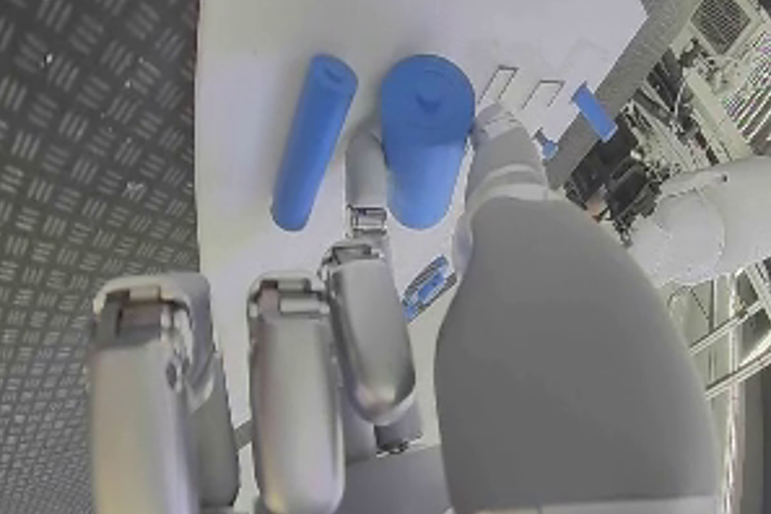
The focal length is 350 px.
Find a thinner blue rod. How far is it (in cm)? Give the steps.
Pixel: (310, 141)
Opposite edges: (286, 229), (337, 60)
Size in pixels = sqrt((337 - 286)^2 + (229 - 60)^2) = 177 px
True size ≈ 5.0 cm
Depth = focal length * true size / size in pixels = 350 * 5.0 / 177 = 9.9 cm
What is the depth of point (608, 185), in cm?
175.4
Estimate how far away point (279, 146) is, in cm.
10.8
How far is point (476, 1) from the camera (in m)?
0.12
